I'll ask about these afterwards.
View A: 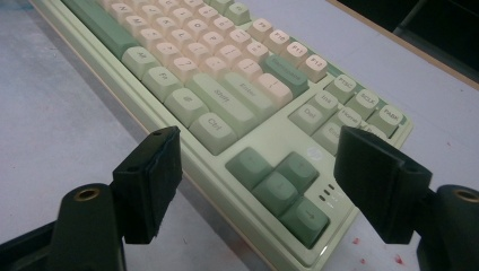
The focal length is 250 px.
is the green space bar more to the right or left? left
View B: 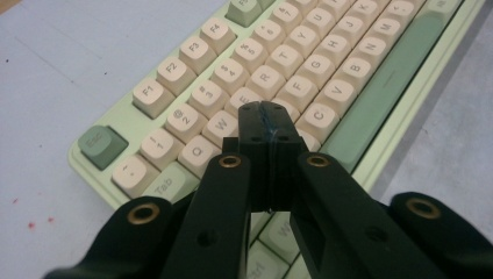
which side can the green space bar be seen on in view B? right
